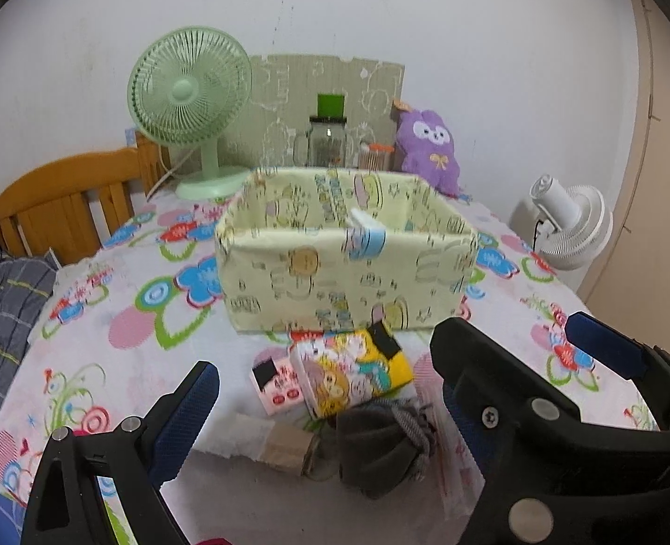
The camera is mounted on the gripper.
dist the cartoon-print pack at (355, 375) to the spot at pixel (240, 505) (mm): 112
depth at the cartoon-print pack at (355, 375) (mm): 174
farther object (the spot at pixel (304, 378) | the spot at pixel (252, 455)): spot at pixel (304, 378)
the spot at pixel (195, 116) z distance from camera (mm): 367
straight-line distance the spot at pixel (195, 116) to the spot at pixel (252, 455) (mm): 456
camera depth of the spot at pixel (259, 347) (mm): 226
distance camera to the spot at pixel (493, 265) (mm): 355
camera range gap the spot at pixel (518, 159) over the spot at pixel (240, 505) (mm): 573
